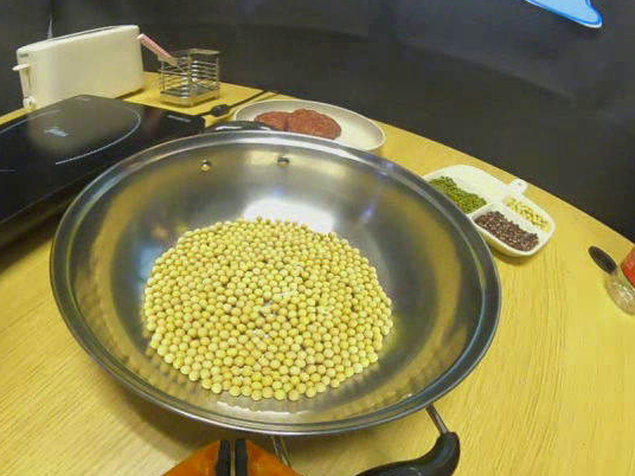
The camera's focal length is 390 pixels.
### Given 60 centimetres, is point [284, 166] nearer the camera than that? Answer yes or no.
Yes.

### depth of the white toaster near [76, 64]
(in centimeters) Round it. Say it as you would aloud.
Forty-seven centimetres.

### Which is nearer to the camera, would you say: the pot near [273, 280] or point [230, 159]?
The pot near [273, 280].

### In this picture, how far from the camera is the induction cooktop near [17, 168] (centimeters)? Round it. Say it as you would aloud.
Twenty-seven centimetres.

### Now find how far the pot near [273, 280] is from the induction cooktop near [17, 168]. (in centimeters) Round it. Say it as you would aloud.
Twenty-seven centimetres.

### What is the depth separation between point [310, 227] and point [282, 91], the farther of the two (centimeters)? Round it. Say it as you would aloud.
Forty centimetres.

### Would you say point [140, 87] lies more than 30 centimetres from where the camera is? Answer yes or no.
Yes.

